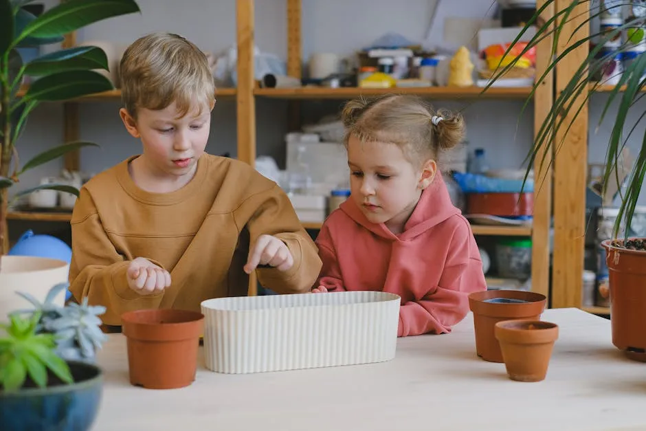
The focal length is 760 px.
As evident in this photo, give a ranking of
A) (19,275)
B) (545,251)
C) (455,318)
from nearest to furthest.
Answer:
(19,275) < (455,318) < (545,251)

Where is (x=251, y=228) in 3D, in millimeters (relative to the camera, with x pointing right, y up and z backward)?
(-139, -25, -1462)

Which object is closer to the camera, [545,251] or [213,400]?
[213,400]

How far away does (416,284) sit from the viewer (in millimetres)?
1348

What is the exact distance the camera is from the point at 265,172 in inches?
113

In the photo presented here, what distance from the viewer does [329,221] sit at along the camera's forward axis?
150 cm

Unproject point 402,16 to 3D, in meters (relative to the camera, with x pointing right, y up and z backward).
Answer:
(0.33, 0.83, -3.17)

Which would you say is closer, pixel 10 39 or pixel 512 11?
pixel 10 39

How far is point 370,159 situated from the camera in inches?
54.8

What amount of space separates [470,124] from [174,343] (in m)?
2.47

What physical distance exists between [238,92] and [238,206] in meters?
1.47

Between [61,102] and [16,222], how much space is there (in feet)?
1.95

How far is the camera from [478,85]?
8.90 feet

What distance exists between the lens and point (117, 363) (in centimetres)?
102

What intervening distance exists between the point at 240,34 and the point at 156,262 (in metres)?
1.65

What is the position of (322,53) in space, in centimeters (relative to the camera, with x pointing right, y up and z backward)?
(0, 68, -314)

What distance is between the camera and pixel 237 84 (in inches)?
113

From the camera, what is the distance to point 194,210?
1466 millimetres

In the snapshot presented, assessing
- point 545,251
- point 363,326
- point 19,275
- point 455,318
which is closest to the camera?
point 19,275

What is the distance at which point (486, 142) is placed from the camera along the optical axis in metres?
3.17

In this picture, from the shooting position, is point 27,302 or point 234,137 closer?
point 27,302

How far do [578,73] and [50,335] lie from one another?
0.73 meters

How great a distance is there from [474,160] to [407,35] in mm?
601
